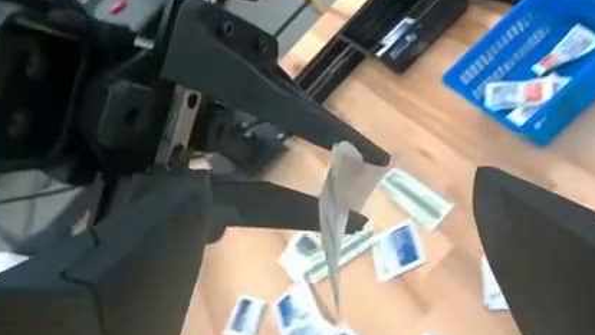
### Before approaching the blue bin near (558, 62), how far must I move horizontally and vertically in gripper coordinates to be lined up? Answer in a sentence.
The in-plane displacement from the gripper axis to the blue bin near (558, 62) amounts to 24 cm right and 6 cm down.

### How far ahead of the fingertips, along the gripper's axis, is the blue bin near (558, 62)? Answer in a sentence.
In the pointing direction, the distance still to close between the jaws and the blue bin near (558, 62) is 34 cm.

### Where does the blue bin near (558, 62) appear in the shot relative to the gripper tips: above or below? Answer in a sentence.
In the shot, the blue bin near (558, 62) is above the gripper tips.

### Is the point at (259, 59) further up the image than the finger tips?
Yes.

